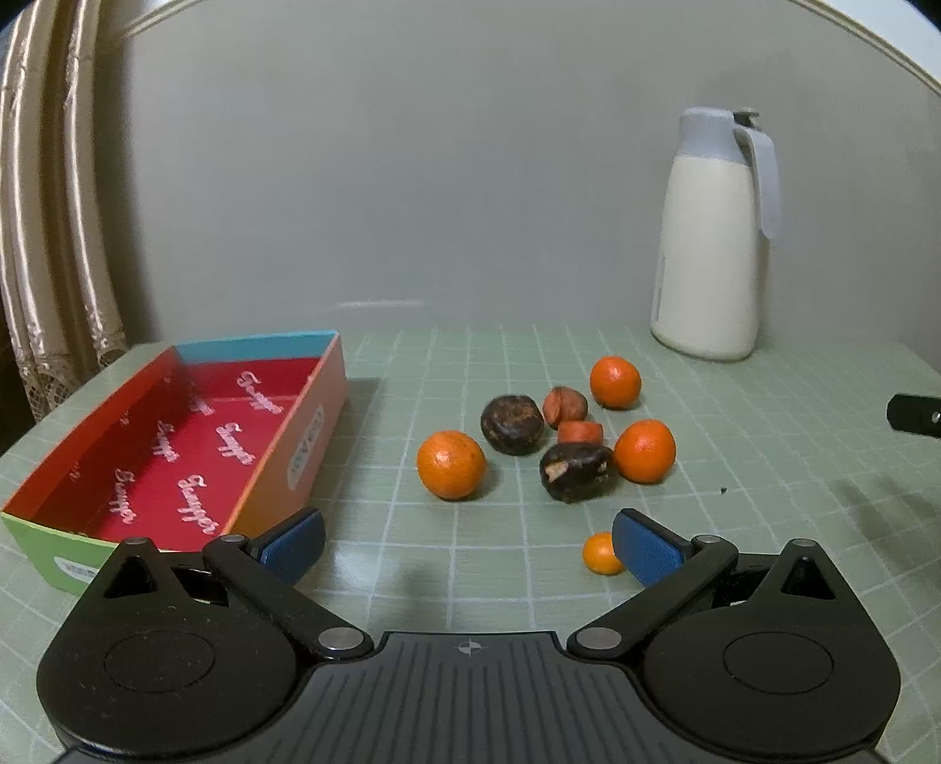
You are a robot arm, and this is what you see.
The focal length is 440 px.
what depth is the dark brown wrinkled fruit located at (511, 420) at
Round it. The dark brown wrinkled fruit located at (511, 420) has a depth from the camera of 11 inches.
Quick one: depth of the box? Round it. Measured from the camera, the box is 11 inches away.
Let me check the distance from the box located at (210, 444) to the dark brown wrinkled fruit located at (511, 420). Round it. A straight line from the box located at (210, 444) to the dark brown wrinkled fruit located at (511, 420) would be 9 inches long.
